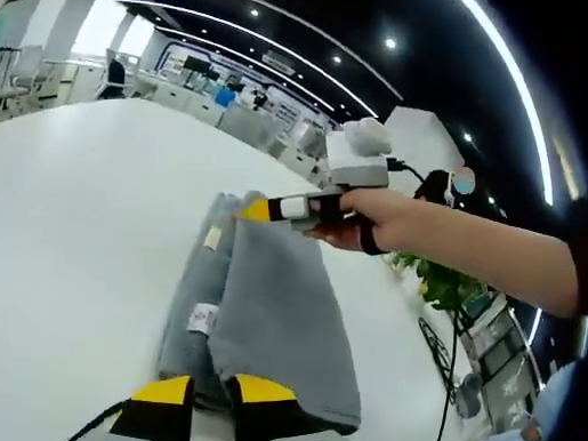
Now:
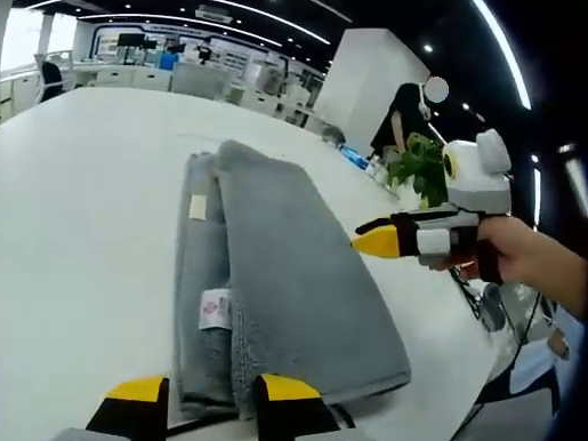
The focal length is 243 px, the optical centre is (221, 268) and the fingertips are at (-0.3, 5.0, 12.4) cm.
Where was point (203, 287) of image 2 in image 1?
[199, 300]
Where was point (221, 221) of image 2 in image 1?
[228, 254]
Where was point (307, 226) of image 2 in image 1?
[301, 279]
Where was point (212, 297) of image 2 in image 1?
[203, 309]
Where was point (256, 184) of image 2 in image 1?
[266, 234]
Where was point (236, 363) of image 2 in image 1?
[209, 364]
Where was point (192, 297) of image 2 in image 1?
[187, 306]
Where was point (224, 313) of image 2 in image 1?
[209, 324]
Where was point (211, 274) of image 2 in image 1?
[208, 293]
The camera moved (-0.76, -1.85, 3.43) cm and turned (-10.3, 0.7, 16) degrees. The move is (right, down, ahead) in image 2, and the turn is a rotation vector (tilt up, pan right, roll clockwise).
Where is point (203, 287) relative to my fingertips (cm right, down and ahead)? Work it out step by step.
In image 1: (199, 300)
Lens distortion: small
Without the rotation = (199, 300) rotated by (10.3, -0.7, -16) degrees = (200, 262)
Parallax in y = 262 − 287 = -25 px
Pixels from centre = 262 − 268 = -6 px
Depth = (focal length × move down − pixels from centre × move ahead) / parallax = (243 × (-1.85) − (-6) × 3.43) / (-25) = (-449.55 − (-20.58)) / (-25) = -428.97 / (-25) = 17.2 cm
Right of the camera = (x − centre x) × depth / focal length = (203 − 221) × 17.2 / 243 = -1.3 cm
Down from the camera = (y − centre y) × depth / focal length = (287 − 268) × 17.2 / 243 = 1.3 cm
Offset = (right, down, depth) − fingertips = (-1.3, 1.3, 17.2) − (-0.3, 5.0, 12.4) = (-1.0, -3.7, 4.8) cm
Between the fingers? no
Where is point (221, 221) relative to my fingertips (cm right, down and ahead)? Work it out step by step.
In image 1: (228, 254)
Lens distortion: too large to triangulate
Depth by eye ≈ 23.1 cm
Right of the camera = (x − centre x) × depth / focal length = (221 − 221) × 23.1 / 243 = 0.0 cm
Down from the camera = (y − centre y) × depth / focal length = (221 − 268) × 23.1 / 243 = -4.5 cm
Offset = (right, down, depth) − fingertips = (0.0, -4.5, 23.1) − (-0.3, 5.0, 12.4) = (0.3, -9.5, 10.7) cm
Between the fingers? no
